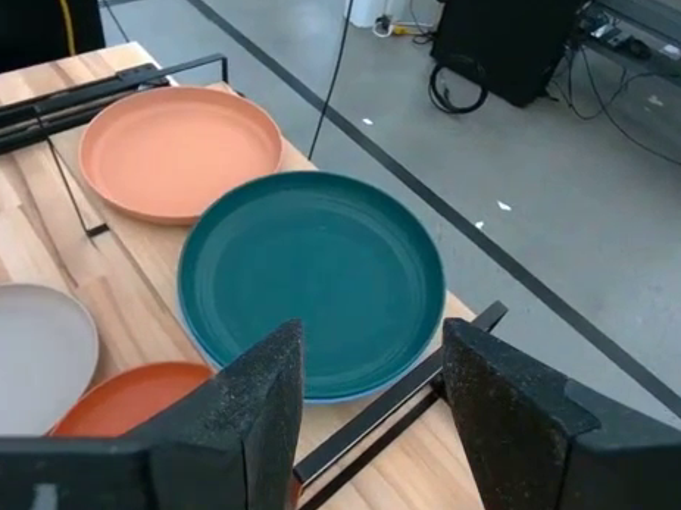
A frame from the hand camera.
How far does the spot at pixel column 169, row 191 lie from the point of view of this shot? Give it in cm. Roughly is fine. 44 centimeters
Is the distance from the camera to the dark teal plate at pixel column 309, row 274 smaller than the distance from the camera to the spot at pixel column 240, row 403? nope
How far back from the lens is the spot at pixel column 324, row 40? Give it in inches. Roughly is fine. 106 inches
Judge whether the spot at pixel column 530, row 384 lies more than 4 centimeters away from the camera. yep
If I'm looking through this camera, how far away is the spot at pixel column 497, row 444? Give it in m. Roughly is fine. 0.08 meters
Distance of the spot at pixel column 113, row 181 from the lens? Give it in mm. 437 millimeters
